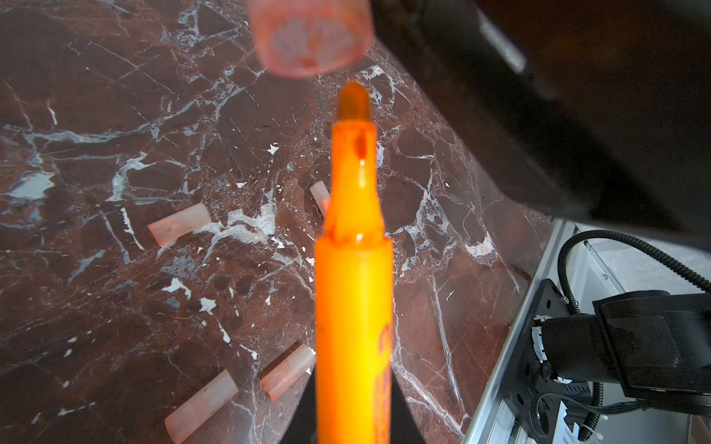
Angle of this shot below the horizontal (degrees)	53
